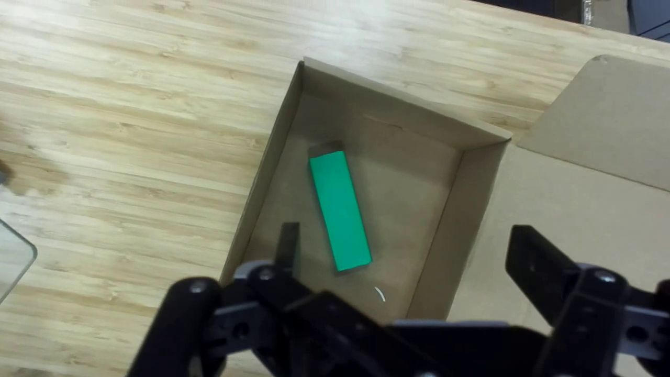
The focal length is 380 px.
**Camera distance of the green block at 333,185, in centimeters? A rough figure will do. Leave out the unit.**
29

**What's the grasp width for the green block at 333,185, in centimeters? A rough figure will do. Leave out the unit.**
3

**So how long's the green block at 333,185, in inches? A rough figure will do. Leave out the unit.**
4

